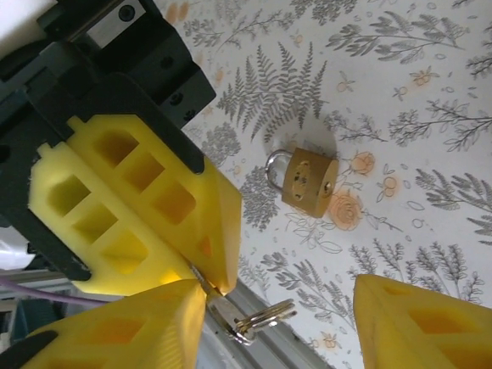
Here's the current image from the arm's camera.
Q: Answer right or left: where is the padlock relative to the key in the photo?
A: right
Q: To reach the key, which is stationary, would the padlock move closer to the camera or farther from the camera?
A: closer
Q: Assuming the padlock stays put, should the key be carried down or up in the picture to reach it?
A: up
